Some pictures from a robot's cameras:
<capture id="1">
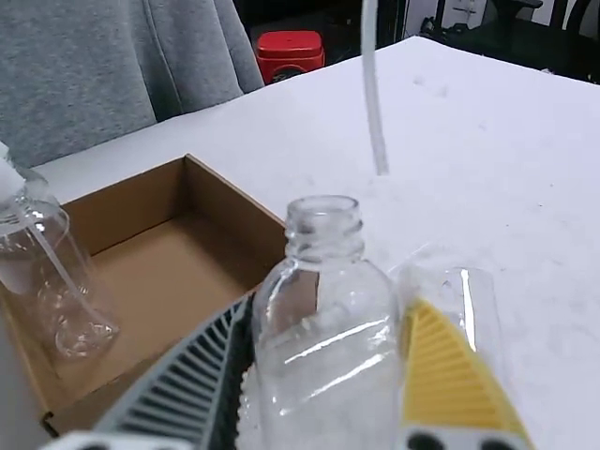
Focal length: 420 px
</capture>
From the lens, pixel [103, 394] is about 20.2 centimeters away.
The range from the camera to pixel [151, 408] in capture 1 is 8.2 centimeters.
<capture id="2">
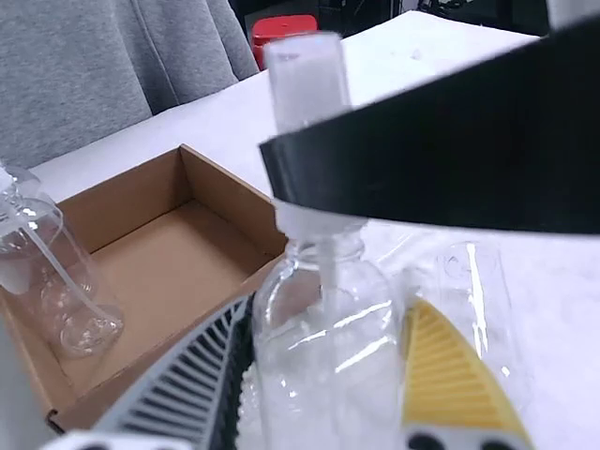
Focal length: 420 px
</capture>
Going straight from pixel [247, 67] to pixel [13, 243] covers 46.8 centimeters.
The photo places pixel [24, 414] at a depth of 24.4 centimeters.
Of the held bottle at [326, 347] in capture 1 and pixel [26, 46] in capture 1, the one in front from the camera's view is the held bottle at [326, 347] in capture 1.
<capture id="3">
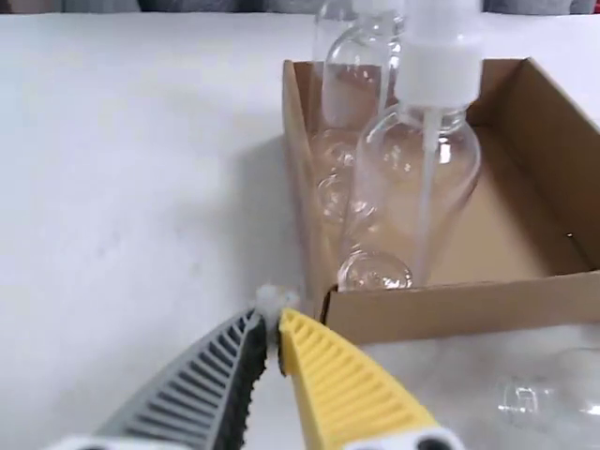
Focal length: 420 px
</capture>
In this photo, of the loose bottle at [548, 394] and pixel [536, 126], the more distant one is pixel [536, 126].
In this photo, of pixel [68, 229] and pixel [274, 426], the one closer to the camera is pixel [274, 426].
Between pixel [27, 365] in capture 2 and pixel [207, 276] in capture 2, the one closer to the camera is pixel [27, 365] in capture 2.
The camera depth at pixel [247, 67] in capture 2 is 60.8 centimeters.
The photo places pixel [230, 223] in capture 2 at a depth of 34.8 centimeters.
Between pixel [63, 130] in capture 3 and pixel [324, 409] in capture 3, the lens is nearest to pixel [324, 409] in capture 3.
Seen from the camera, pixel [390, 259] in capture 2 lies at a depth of 29.7 centimeters.
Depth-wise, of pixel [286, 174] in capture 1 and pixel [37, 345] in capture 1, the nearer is pixel [37, 345] in capture 1.
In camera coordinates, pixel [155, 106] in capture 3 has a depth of 29.9 centimeters.
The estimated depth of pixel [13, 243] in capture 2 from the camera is 20.9 centimeters.
